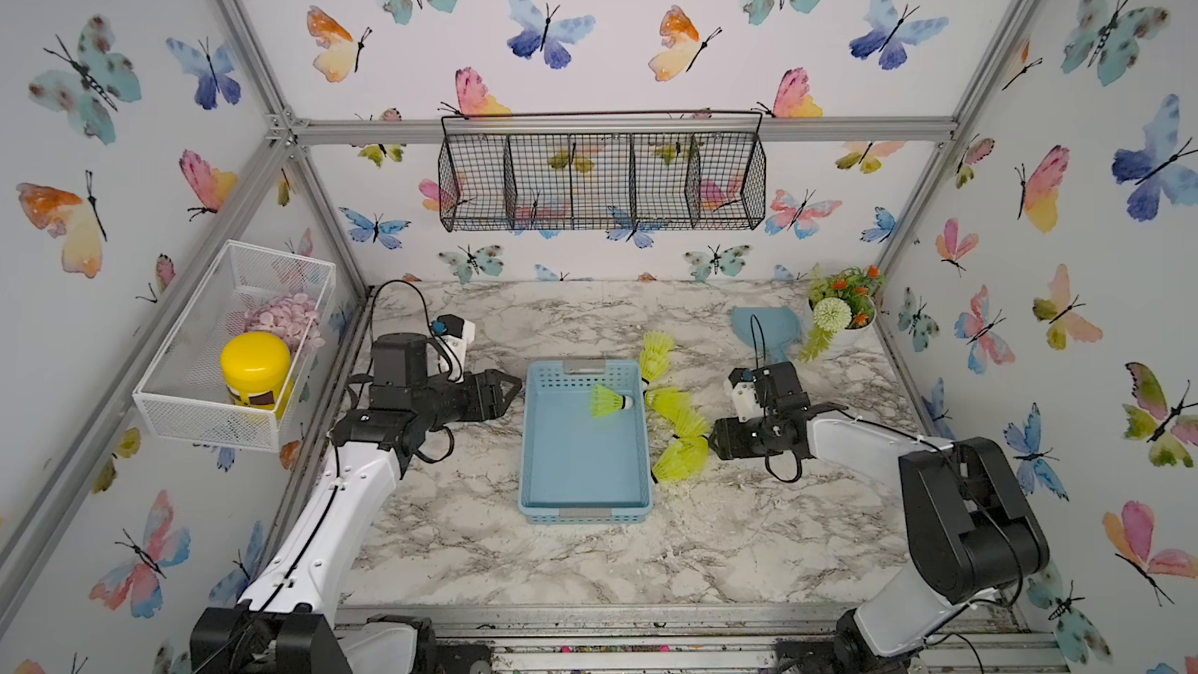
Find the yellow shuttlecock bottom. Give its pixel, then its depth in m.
(603, 399), 0.997 m
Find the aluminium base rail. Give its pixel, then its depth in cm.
(678, 656), 77.4 cm
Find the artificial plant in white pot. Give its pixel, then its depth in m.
(843, 304), 0.988 m
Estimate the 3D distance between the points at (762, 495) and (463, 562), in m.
0.513
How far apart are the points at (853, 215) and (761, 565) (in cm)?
72.9
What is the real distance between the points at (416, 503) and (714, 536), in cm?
50.5
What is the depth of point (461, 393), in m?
0.713
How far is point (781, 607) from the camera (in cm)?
82.4
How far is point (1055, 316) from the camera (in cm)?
77.1
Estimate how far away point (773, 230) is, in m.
1.158
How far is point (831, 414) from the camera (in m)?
0.679
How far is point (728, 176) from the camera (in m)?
1.003
